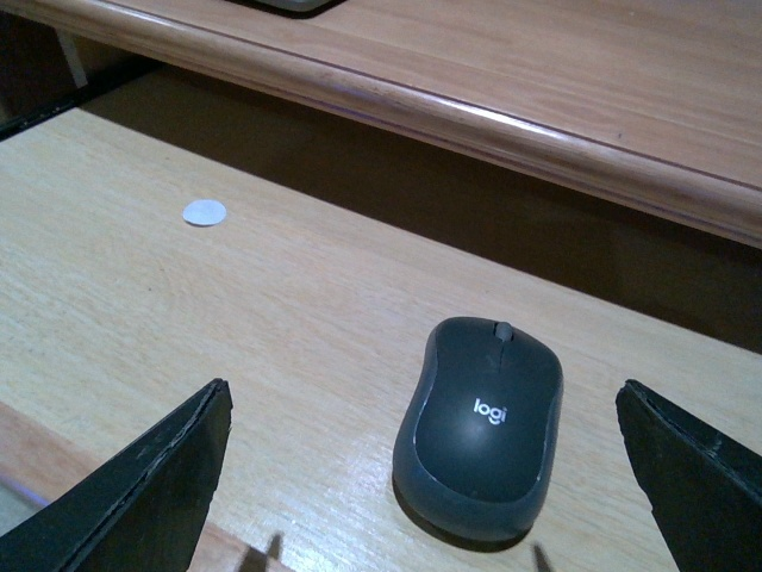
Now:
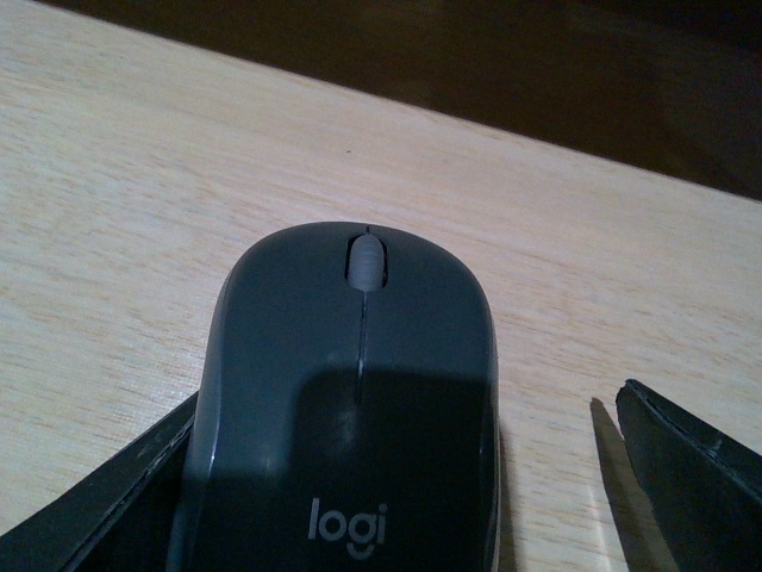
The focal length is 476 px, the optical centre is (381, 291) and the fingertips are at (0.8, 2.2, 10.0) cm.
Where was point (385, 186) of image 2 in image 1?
[506, 311]
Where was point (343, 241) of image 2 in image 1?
[491, 323]
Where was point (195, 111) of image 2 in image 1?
[407, 263]
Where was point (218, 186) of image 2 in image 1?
[418, 299]
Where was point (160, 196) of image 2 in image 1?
[389, 299]
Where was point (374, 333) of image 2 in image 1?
[507, 353]
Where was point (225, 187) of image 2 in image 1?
[422, 300]
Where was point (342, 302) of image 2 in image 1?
[492, 341]
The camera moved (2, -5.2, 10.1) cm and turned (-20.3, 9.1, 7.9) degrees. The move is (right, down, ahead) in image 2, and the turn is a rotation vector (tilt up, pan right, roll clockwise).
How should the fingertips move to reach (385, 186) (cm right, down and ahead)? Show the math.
In image 1: (506, 311)
Lens distortion: small
With the camera's turn undone = (506, 311) rotated by (20.3, -9.1, -7.9) degrees = (421, 126)
Disparity in y = 126 - 186 = -60 px
Pixels from centre = 126 - 291 = -165 px
Depth = (focal length * move down - pixels from centre * move ahead) / disparity = (476 * (-5.2) - (-165) * 10.1) / (-60) = (-2475.2 - (-1666.5)) / (-60) = -808.7 / (-60) = 13.5 cm
Right of the camera = (x - centre x) * depth / focal length = (385 - 381) * 13.5 / 476 = 0.1 cm
Down from the camera = (y - centre y) * depth / focal length = (186 - 291) * 13.5 / 476 = -3.0 cm
Offset = (right, down, depth) - fingertips = (0.1, -3.0, 13.5) - (0.8, 2.2, 10.0) = (-0.7, -5.2, 3.5) cm
If I closed now, would that point be between the fingertips? no
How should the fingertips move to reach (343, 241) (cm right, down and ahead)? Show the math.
In image 1: (491, 323)
Lens distortion: small
With the camera's turn undone = (491, 323) rotated by (20.3, -9.1, -7.9) degrees = (408, 141)
Disparity in y = 141 - 241 = -100 px
Pixels from centre = 141 - 291 = -150 px
Depth = (focal length * move down - pixels from centre * move ahead) / disparity = (476 * (-5.2) - (-150) * 10.1) / (-100) = (-2475.2 - (-1515)) / (-100) = -960.2 / (-100) = 9.6 cm
Right of the camera = (x - centre x) * depth / focal length = (343 - 381) * 9.6 / 476 = -0.8 cm
Down from the camera = (y - centre y) * depth / focal length = (241 - 291) * 9.6 / 476 = -1.0 cm
Offset = (right, down, depth) - fingertips = (-0.8, -1.0, 9.6) - (0.8, 2.2, 10.0) = (-1.6, -3.2, -0.4) cm
If I closed now, would that point be between the fingertips? no
